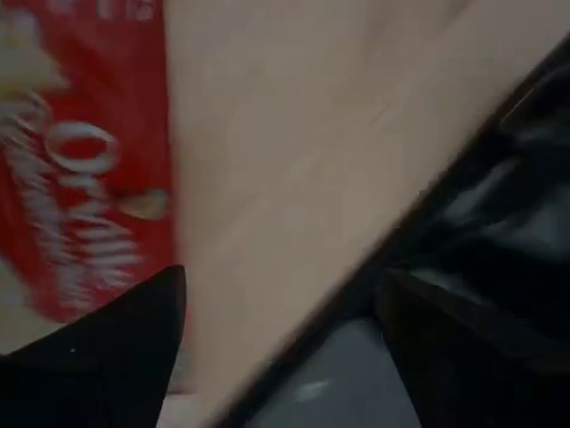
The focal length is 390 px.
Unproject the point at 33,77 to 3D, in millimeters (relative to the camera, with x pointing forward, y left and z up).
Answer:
(116, 80, 43)

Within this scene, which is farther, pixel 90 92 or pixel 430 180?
pixel 430 180

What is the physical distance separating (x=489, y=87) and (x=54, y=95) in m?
0.230

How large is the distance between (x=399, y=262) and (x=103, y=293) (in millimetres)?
154

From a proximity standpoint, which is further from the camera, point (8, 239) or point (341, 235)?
point (341, 235)

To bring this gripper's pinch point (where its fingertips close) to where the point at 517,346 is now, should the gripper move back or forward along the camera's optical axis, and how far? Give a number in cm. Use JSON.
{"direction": "back", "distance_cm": 4.4}

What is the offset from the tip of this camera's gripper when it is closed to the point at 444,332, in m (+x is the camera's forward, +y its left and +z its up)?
(-0.032, -0.031, -0.003)

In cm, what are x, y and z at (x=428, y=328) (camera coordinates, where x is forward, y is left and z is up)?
(8.4, -3.0, -2.4)

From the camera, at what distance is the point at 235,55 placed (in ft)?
0.491

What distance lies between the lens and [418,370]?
0.087 meters

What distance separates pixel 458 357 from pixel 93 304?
0.421 ft

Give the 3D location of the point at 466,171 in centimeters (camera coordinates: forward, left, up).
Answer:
(21.7, -9.7, 2.3)

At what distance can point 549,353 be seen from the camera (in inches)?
2.55

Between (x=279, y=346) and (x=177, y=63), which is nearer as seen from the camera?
(x=177, y=63)

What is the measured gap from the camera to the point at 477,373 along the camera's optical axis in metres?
0.070

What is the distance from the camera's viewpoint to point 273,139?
16.9cm

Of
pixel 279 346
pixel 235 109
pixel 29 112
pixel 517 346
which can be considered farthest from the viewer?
pixel 279 346

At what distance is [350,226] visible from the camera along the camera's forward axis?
8.11 inches

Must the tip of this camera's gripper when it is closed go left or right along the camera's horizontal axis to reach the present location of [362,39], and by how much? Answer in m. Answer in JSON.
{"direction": "right", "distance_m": 0.035}

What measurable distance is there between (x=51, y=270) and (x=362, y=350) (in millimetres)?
179

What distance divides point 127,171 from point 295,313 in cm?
11.3

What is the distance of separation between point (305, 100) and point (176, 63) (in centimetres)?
6.0

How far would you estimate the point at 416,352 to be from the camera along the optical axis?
0.088m

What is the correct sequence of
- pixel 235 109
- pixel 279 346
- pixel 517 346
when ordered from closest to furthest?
1. pixel 517 346
2. pixel 235 109
3. pixel 279 346

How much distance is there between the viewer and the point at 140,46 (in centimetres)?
12.8

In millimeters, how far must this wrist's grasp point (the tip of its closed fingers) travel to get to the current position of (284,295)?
88

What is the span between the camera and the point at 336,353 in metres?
0.226
